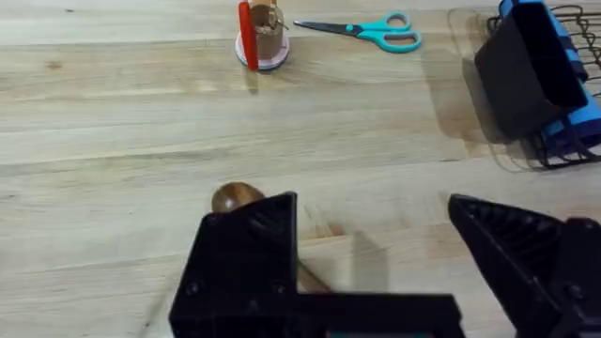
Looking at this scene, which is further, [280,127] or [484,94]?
[484,94]

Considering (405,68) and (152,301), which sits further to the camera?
(405,68)

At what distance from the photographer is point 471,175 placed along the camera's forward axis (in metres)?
0.506

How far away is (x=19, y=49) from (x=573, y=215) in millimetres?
842

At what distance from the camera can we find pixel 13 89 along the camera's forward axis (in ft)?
1.550

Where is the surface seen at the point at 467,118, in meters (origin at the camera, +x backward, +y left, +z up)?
(-0.535, -0.265, 0.084)

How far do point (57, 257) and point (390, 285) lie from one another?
16.27 inches

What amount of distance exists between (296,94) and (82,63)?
12.35 inches

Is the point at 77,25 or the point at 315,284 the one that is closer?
the point at 315,284

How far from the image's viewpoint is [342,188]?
18.82 inches

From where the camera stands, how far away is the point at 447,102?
1.773 ft

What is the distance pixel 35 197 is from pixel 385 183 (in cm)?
45.9

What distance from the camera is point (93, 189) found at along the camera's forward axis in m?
0.442

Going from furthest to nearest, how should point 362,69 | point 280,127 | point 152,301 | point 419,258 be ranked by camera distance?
point 362,69 > point 280,127 > point 419,258 > point 152,301

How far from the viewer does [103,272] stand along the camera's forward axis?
0.412 meters

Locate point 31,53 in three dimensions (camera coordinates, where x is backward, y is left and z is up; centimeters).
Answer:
(-49.3, 38.4, 17.2)

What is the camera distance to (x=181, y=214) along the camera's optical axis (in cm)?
44.4

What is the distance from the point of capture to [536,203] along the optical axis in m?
0.503

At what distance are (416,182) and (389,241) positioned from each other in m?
0.097

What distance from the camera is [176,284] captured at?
41.6 centimetres

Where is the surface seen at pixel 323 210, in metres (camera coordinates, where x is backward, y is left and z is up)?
(-0.465, -0.035, -0.052)

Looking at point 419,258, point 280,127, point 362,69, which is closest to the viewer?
point 419,258

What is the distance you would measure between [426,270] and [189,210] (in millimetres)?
324
